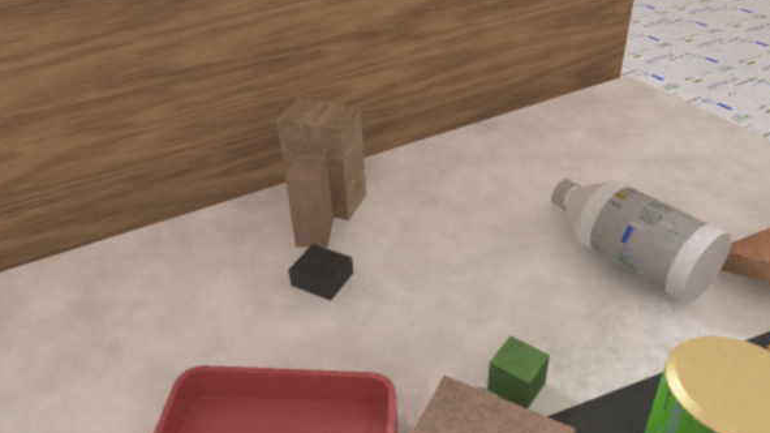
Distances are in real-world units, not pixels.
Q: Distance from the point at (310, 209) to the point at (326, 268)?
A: 6.5 cm
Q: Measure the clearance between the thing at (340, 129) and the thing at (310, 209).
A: 0.4 cm
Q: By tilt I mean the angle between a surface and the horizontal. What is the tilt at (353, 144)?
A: 90 deg
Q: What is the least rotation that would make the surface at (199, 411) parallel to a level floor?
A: 0 deg
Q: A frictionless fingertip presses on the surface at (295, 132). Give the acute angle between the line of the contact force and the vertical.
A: 90 deg
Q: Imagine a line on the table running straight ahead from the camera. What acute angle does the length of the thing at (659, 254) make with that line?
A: 37 deg
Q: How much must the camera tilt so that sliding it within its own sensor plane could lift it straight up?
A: 37 deg
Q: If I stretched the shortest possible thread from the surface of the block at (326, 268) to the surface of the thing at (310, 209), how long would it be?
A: 1.9 cm
